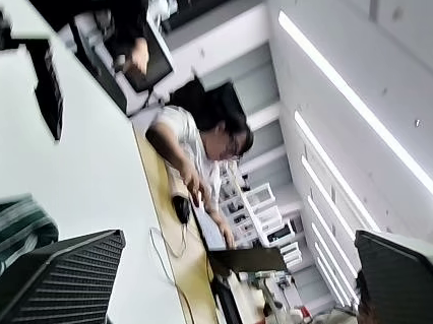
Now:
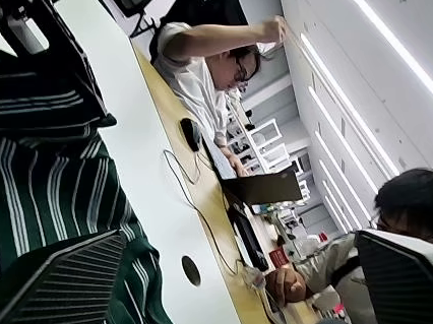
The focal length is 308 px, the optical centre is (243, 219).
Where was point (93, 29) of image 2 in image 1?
[99, 120]
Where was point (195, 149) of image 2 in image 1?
[184, 221]
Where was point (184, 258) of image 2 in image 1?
out of view
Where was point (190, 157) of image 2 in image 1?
[178, 230]
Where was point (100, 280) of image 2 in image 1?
on the gripper
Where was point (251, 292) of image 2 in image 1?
out of view
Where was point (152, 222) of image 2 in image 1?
[128, 307]
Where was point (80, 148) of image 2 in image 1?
hidden
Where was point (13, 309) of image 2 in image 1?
on the gripper
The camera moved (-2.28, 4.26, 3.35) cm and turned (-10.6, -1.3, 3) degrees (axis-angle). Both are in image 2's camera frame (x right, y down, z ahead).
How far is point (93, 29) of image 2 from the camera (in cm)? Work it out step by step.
In image 1: (99, 120)
Lens distortion: small
Corrected for the turn = (99, 120) rotated by (10.6, 1.3, -3) degrees = (90, 62)
Parallax in y = 62 - 29 = 33 px
Pixels from centre = 62 - 219 = -157 px
Depth = (focal length · move down - pixels from centre · move ahead) / parallax = (308 · 4.26 - (-157) · 3.35) / 33 = (1312.08 - (-525.95)) / 33 = 1838.03 / 33 = 55.7 cm
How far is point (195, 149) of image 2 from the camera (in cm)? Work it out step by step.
In image 1: (184, 221)
Lens distortion: small
Corrected for the turn = (184, 221) rotated by (10.6, 1.3, -3) degrees = (189, 167)
Parallax in y = 167 - 149 = 18 px
Pixels from centre = 167 - 219 = -52 px
Depth = (focal length · move down - pixels from centre · move ahead) / parallax = (308 · 4.26 - (-52) · 3.35) / 18 = (1312.08 - (-174.2)) / 18 = 1486.28 / 18 = 82.6 cm
